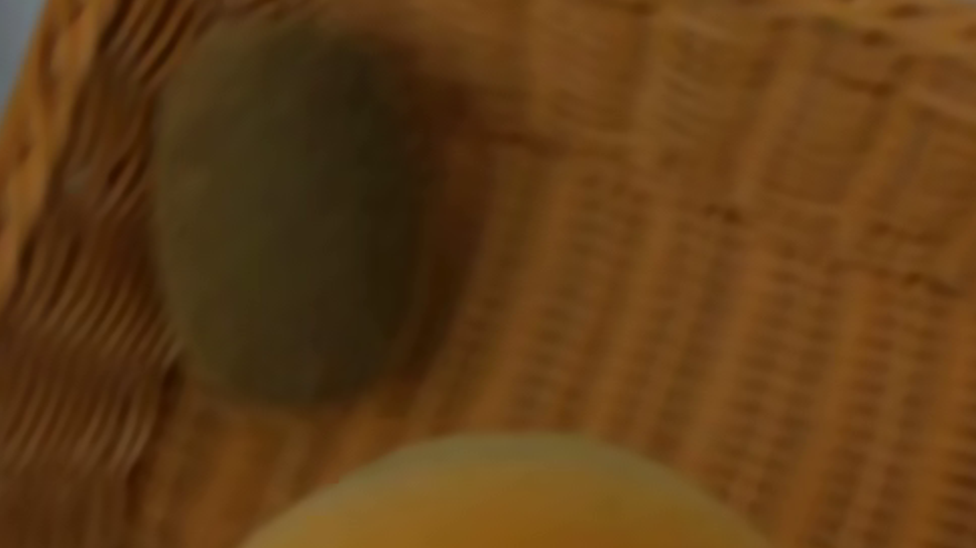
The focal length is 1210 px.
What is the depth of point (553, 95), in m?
0.263
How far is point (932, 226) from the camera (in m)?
0.265
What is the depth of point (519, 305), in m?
0.276
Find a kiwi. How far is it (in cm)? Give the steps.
Position in the image: (287, 166)
Endpoints: (287, 25), (287, 403)
Apparent size = 403 - 25 = 378 px
Actual size ≈ 7.3 cm
Depth = focal length × actual size / apparent size = 1210 × 7.3 / 378 = 23.4 cm
